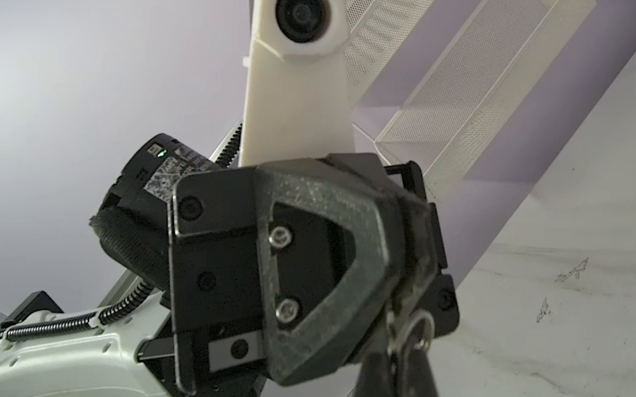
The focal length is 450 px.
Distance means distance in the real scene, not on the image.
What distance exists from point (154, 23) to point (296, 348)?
60.8cm

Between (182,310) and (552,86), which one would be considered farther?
(552,86)

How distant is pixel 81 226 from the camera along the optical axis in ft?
2.357

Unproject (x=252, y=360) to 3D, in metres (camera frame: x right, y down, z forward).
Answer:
(-0.020, 0.049, 0.166)

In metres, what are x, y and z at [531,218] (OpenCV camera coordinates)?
(0.306, 0.027, 0.616)

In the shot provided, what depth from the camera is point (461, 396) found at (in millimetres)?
566

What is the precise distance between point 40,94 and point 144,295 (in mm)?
501

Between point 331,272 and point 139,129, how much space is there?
0.601m

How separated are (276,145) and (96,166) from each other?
23.54 inches

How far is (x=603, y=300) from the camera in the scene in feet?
1.447

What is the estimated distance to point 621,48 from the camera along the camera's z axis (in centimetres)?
62.7

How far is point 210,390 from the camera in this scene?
168 millimetres

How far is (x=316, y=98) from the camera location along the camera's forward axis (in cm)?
17.1

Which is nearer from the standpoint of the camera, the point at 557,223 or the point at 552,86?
the point at 557,223

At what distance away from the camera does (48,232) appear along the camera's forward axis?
0.722 meters

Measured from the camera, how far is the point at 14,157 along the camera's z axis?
0.694m

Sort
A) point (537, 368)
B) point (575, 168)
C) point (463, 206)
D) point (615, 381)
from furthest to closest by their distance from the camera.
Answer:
1. point (463, 206)
2. point (575, 168)
3. point (537, 368)
4. point (615, 381)

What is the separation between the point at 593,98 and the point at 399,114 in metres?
0.322

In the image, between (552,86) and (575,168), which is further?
(552,86)

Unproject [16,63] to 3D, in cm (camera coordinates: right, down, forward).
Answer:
(-40.0, -17.7, 65.8)

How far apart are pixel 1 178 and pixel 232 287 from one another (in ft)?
2.216

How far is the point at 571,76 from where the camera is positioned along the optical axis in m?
0.643

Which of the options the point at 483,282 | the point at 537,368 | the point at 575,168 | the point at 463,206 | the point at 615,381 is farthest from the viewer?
the point at 463,206
